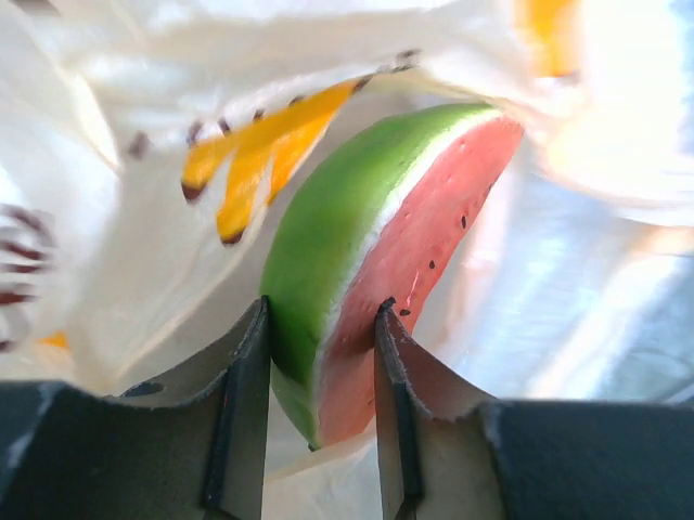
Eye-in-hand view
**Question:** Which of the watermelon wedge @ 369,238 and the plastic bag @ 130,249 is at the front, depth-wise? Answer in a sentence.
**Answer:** The watermelon wedge is nearer.

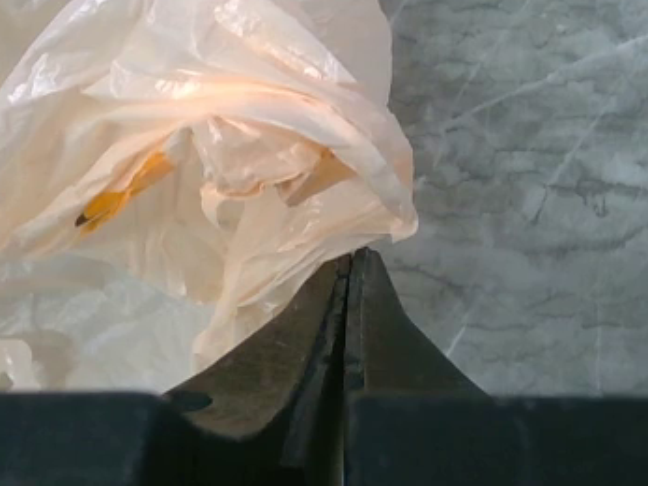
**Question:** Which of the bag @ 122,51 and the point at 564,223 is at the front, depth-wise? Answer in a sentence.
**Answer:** The bag @ 122,51 is nearer.

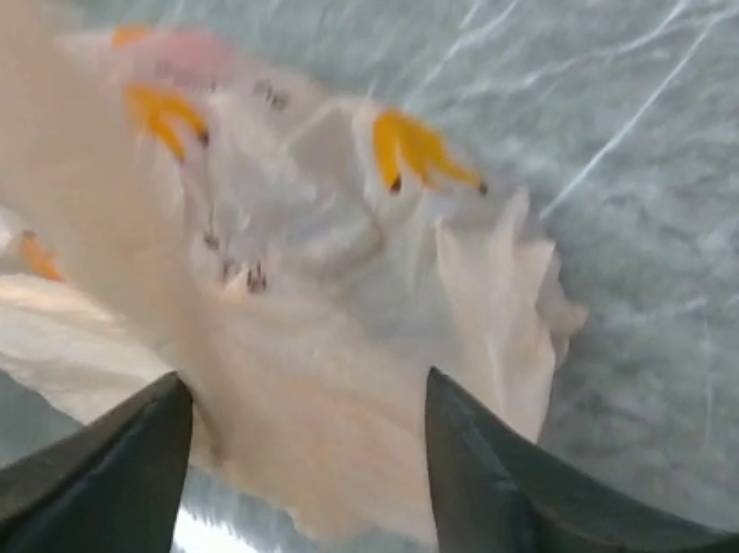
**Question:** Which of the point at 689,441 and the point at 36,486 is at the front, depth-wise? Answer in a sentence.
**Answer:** The point at 36,486 is nearer.

